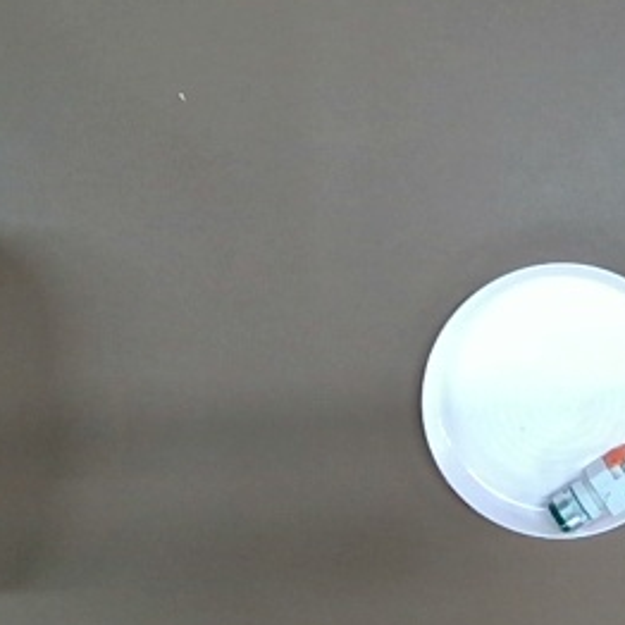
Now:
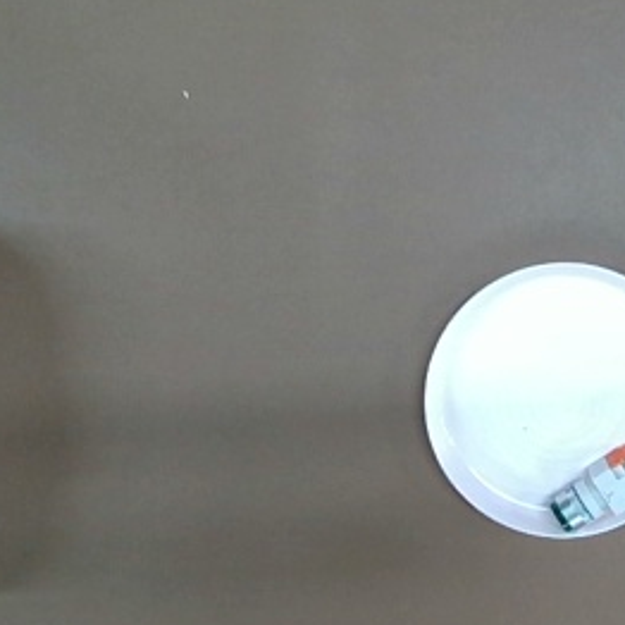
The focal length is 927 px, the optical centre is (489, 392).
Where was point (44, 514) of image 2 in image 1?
[42, 516]
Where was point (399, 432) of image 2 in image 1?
[397, 434]
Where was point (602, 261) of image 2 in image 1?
[598, 261]
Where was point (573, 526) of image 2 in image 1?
[571, 526]
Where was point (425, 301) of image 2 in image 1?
[422, 302]
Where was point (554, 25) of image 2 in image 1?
[550, 25]
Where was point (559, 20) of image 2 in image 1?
[555, 20]
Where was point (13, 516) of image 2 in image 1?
[11, 518]
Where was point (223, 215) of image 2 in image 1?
[219, 217]
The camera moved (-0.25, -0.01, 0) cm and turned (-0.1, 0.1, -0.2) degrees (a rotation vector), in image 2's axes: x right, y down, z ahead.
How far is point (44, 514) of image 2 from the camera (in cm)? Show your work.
Same point in image 1: (42, 516)
Lens distortion: small
Corrected for the turn = (42, 516) rotated by (0.1, -0.1, 0.2) degrees = (40, 513)
Disparity in x = 40 - 44 = -4 px, too small to triangulate
Estimated depth ≈ 64.9 cm
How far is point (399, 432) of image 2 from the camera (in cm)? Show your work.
Same point in image 1: (397, 434)
Lens distortion: small
Corrected for the turn = (397, 434) rotated by (0.1, -0.1, 0.2) degrees = (395, 432)
Disparity in x = 395 - 399 = -4 px, too small to triangulate
Estimated depth ≈ 63.6 cm
